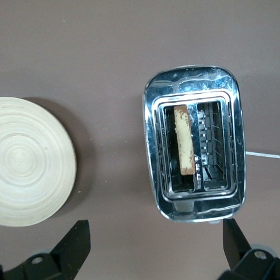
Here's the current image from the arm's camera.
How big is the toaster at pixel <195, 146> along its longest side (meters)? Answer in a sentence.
The estimate for the length of the toaster at pixel <195, 146> is 0.249 m.

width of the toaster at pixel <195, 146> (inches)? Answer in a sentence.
Edge to edge, the toaster at pixel <195, 146> spans 6.1 in.

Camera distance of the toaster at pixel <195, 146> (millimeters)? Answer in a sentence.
The depth of the toaster at pixel <195, 146> is 357 mm.

